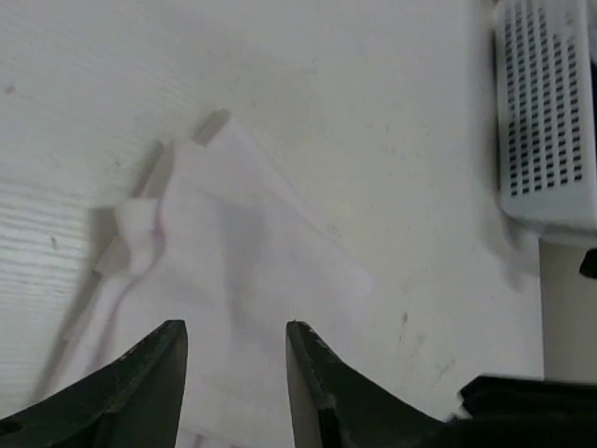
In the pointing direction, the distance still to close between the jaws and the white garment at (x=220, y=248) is 3.9 inches.
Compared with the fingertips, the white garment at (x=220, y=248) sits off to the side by 0.4 inches to the left.
